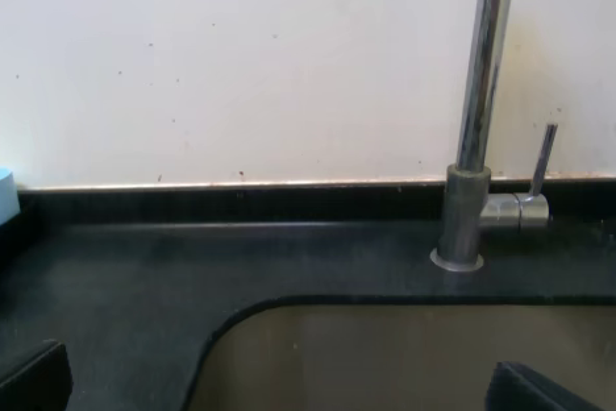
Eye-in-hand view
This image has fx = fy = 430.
- Is the metal faucet at (471, 138) leftwards compared to the claw? True or false?
- False.
- tcp to the metal faucet at (471, 138) along the approach axis, how far
In mm, please.
- 314 mm.
